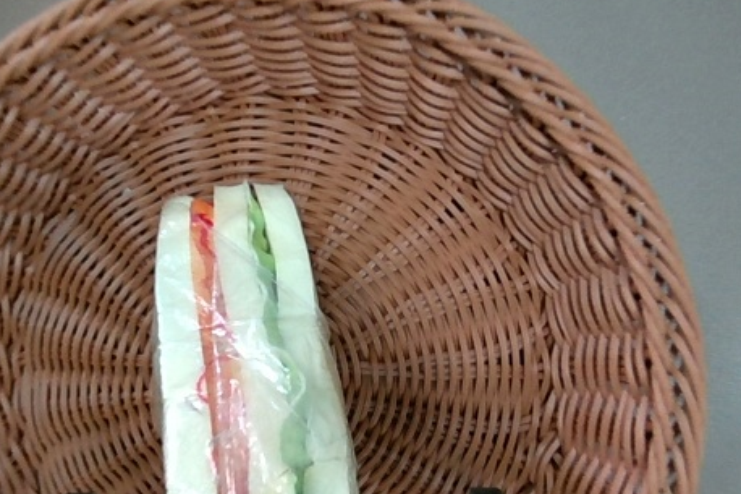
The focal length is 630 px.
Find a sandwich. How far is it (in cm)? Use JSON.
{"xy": [259, 455], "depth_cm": 16.1}
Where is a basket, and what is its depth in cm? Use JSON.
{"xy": [503, 289], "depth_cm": 24.4}
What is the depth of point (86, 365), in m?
0.260
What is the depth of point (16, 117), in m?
0.228
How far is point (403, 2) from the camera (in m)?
0.205
